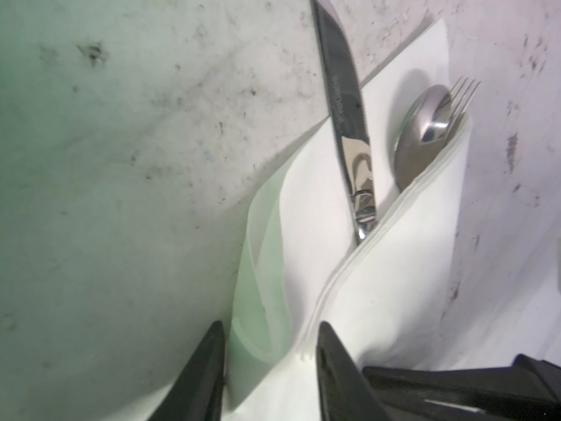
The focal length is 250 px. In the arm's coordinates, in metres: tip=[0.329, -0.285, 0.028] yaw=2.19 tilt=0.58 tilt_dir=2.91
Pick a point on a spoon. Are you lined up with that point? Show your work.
Spoon: pixel (422, 127)
Where the gripper would land: (257, 321)
Error right in the picture ≈ 0.085 m
Error up in the picture ≈ 0.078 m
Picture right, in the arm's axes = (cos(yaw), sin(yaw)) = (cos(2.19), sin(2.19)) = (-0.580, 0.814)
Picture up, in the arm's axes = (-sin(yaw), cos(yaw)) = (-0.814, -0.580)
Move = error right × picture right + error up × picture up = 0.085 × (-0.580, 0.814) + 0.078 × (-0.814, -0.580) = (-0.113, 0.024) m
Target = tip + move = (0.329, -0.285) + (-0.113, 0.024) = (0.216, -0.261) m
Distance to move = √((-0.113)² + 0.024²) = 0.116 m
Lined up (within 0.02 m)? 0.116 ≥ 0.02, so no
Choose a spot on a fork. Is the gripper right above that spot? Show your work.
Fork: pixel (467, 87)
Where the gripper would land: (257, 321)
Error right in the picture ≈ 0.137 m
Error up in the picture ≈ 0.105 m
Picture right, in the arm's axes = (cos(yaw), sin(yaw)) = (cos(2.19), sin(2.19)) = (-0.580, 0.814)
Picture up, in the arm's axes = (-sin(yaw), cos(yaw)) = (-0.814, -0.580)
Move = error right × picture right + error up × picture up = 0.137 × (-0.580, 0.814) + 0.105 × (-0.814, -0.580) = (-0.165, 0.051) m
Target = tip + move = (0.329, -0.285) + (-0.165, 0.051) = (0.164, -0.234) m
Distance to move = √((-0.165)² + 0.051²) = 0.173 m
Lined up (within 0.02 m)? 0.173 ≥ 0.02, so no
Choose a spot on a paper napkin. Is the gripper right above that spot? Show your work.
Paper napkin: pixel (405, 262)
Where the gripper would land: (257, 321)
Error right in the picture ≈ 0.079 m
Error up in the picture ≈ 0.014 m
Picture right, in the arm's axes = (cos(yaw), sin(yaw)) = (cos(2.19), sin(2.19)) = (-0.580, 0.814)
Picture up, in the arm's axes = (-sin(yaw), cos(yaw)) = (-0.814, -0.580)
Move = error right × picture right + error up × picture up = 0.079 × (-0.580, 0.814) + 0.014 × (-0.814, -0.580) = (-0.057, 0.056) m
Target = tip + move = (0.329, -0.285) + (-0.057, 0.056) = (0.272, -0.229) m
Distance to move = √((-0.057)² + 0.056²) = 0.080 m
Lined up (within 0.02 m)? 0.080 ≥ 0.02, so no
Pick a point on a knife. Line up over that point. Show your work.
Knife: pixel (344, 99)
Where the gripper would land: (257, 321)
Error right in the picture ≈ 0.039 m
Error up in the picture ≈ 0.087 m
Picture right, in the arm's axes = (cos(yaw), sin(yaw)) = (cos(2.19), sin(2.19)) = (-0.580, 0.814)
Picture up, in the arm's axes = (-sin(yaw), cos(yaw)) = (-0.814, -0.580)
Move = error right × picture right + error up × picture up = 0.039 × (-0.580, 0.814) + 0.087 × (-0.814, -0.580) = (-0.093, -0.019) m
Target = tip + move = (0.329, -0.285) + (-0.093, -0.019) = (0.236, -0.304) m
Distance to move = √((-0.093)² + (-0.019)²) = 0.095 m
Lined up before the move (within 0.02 m)? 0.095 ≥ 0.02, so no
